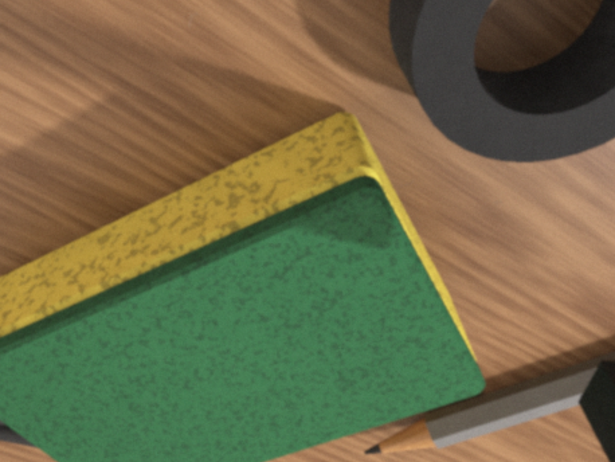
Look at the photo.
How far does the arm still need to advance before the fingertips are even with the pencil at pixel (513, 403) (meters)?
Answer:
0.052 m.
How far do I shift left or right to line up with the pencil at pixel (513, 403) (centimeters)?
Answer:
Right: 7.9 cm.
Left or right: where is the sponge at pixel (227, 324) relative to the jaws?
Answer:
Left.
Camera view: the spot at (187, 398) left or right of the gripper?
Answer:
Left.
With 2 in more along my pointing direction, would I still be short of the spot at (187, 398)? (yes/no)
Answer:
No.
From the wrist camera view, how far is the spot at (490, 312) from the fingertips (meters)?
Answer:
0.101 m.
